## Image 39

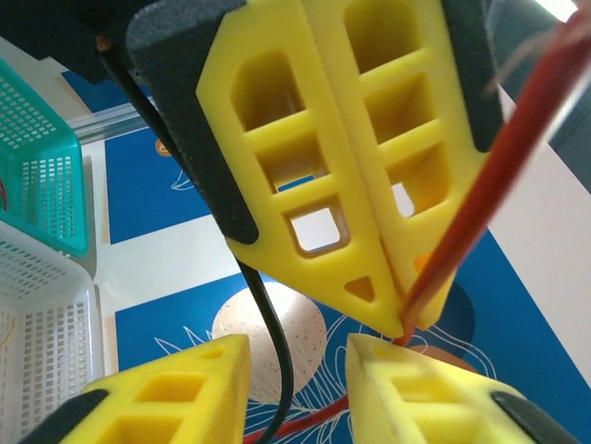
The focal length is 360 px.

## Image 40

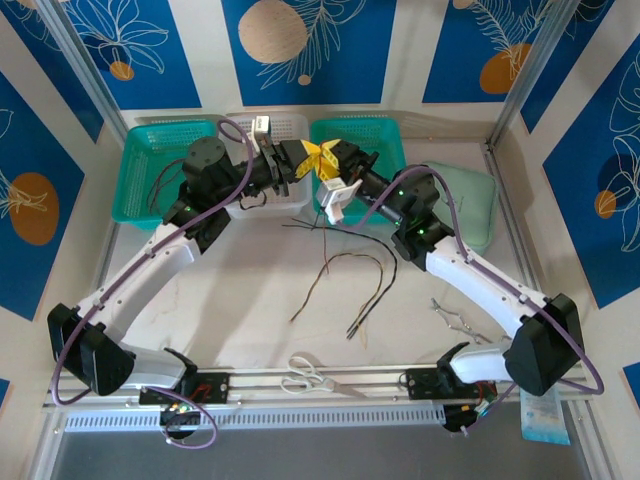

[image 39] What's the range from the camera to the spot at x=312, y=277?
6.1cm
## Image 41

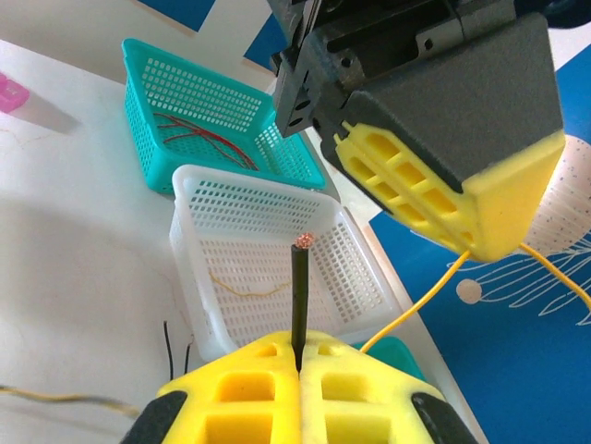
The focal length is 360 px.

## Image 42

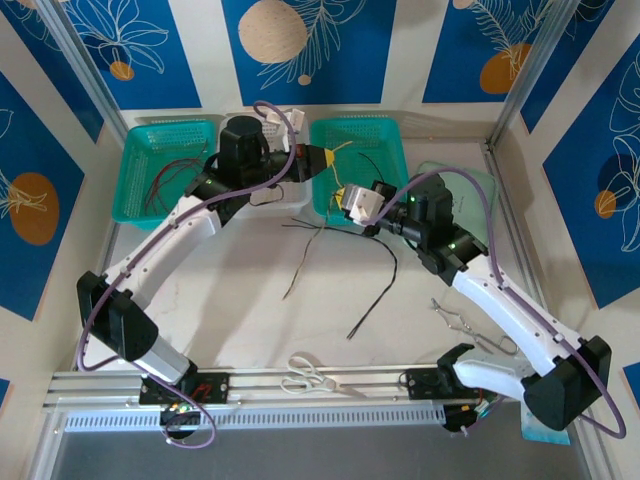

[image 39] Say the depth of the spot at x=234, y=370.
7.3cm
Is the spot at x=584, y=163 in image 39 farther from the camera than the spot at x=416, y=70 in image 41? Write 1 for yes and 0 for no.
1
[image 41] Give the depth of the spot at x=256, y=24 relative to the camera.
71.5cm
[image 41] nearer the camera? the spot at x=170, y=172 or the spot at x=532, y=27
the spot at x=532, y=27
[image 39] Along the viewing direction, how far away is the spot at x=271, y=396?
49.9cm
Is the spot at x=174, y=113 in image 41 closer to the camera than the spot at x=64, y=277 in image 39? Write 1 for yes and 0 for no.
0
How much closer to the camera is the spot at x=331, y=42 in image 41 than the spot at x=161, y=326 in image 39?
46.4cm
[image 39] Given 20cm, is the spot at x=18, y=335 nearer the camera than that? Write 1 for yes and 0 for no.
0
